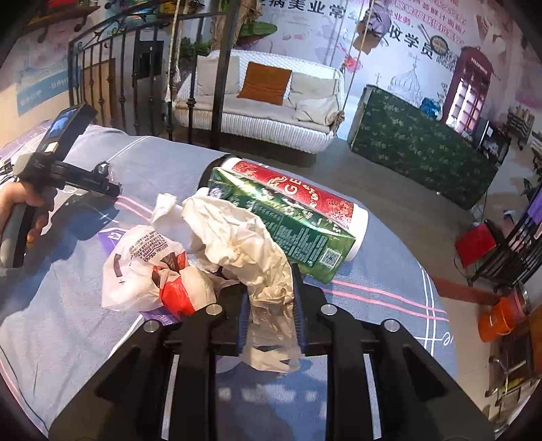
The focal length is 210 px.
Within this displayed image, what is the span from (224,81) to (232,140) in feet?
3.009

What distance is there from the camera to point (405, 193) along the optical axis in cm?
158.7

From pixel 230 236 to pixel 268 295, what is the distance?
35 millimetres

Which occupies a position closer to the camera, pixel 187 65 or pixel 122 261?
pixel 122 261

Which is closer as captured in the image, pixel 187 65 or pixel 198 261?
pixel 198 261

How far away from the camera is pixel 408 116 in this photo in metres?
1.530

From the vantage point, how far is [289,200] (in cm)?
18.4

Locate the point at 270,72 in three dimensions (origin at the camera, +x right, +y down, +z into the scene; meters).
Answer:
(-0.021, -1.194, 1.371)

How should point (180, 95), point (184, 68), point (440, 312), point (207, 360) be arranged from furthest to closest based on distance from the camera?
point (184, 68)
point (180, 95)
point (440, 312)
point (207, 360)

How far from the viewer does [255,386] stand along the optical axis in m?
0.136

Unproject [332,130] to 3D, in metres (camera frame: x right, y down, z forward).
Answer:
(0.365, -0.551, 1.156)

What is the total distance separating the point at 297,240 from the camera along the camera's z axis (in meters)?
0.175

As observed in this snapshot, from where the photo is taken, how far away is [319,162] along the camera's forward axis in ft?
5.356

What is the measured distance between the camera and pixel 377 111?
1.627m

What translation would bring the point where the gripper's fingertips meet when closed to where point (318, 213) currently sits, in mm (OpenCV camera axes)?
(39, -43, 51)

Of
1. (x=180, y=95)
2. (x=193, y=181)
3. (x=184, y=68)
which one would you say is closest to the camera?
(x=193, y=181)

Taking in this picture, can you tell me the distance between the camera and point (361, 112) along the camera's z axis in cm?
179.2

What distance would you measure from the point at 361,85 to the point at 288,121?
1433 mm

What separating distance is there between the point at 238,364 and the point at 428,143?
2350 mm

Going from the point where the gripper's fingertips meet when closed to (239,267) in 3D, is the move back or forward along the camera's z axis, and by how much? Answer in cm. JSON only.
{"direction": "back", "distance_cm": 3.3}

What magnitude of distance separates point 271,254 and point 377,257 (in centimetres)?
21.5

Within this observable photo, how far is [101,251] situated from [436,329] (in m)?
0.442

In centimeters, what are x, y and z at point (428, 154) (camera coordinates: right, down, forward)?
(162.2, -68.7, 165.4)

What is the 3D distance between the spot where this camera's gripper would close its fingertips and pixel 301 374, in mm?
107

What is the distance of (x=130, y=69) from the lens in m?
0.907

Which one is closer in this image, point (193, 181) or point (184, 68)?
point (193, 181)

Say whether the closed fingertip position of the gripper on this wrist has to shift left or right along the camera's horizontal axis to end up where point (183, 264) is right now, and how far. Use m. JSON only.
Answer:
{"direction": "left", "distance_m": 0.059}
